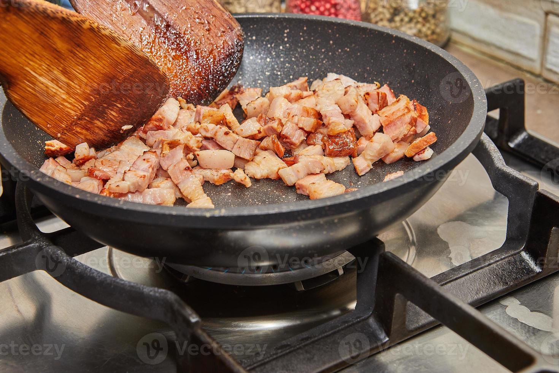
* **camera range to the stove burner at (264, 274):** 17.5 inches
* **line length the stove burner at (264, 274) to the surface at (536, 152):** 8.4 inches
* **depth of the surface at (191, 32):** 21.2 inches
